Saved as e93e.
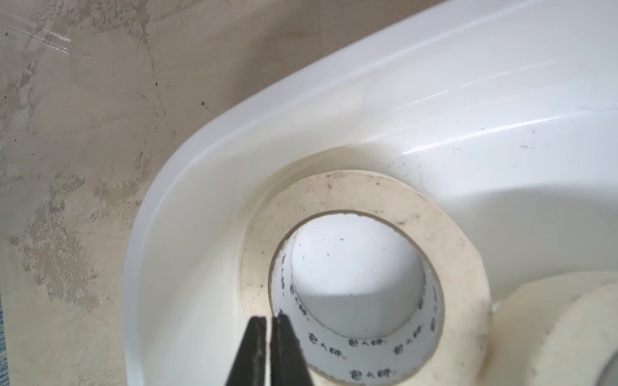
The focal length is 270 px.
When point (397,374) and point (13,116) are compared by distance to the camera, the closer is point (397,374).
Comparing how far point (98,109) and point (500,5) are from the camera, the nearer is point (500,5).
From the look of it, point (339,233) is 167 millimeters from the camera.
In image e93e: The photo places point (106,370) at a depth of 227 millimeters.
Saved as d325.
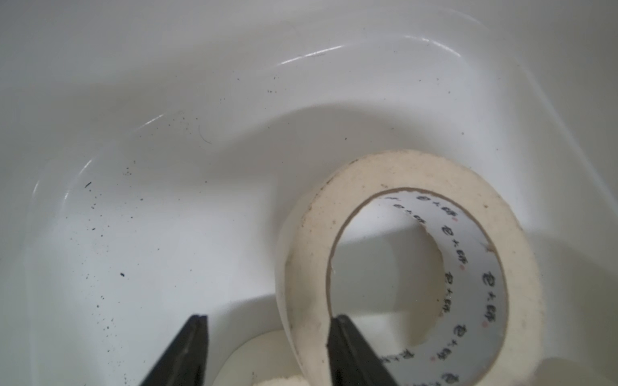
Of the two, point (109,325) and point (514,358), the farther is point (109,325).
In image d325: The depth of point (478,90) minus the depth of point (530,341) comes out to 31 millimeters.
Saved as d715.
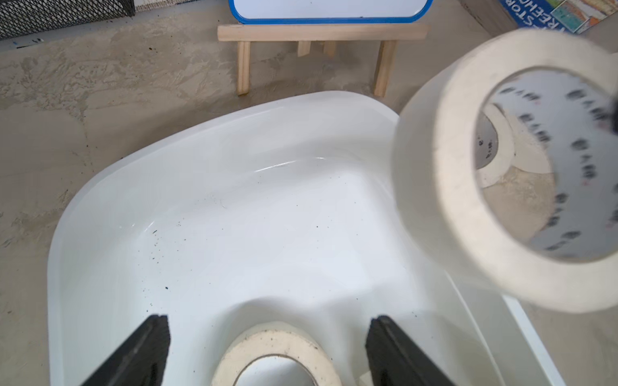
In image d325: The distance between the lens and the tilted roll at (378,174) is 122 millimeters.
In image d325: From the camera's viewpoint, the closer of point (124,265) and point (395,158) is point (395,158).
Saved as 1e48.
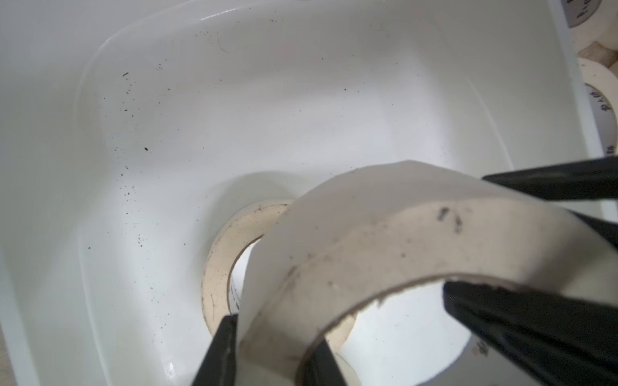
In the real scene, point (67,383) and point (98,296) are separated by 51 millimeters, point to point.
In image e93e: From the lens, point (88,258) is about 226 millimeters away.
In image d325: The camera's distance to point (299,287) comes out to 111 millimeters.
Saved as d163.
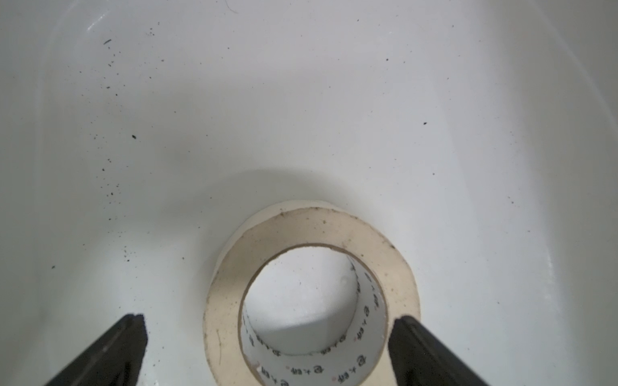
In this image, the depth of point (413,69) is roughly 184 millimeters.
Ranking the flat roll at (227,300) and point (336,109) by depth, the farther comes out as point (336,109).
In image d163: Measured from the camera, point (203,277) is 166 millimeters away.
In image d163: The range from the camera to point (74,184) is 143 millimeters.
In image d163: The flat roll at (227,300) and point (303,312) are 62 millimeters apart.
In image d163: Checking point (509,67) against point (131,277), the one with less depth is point (131,277).
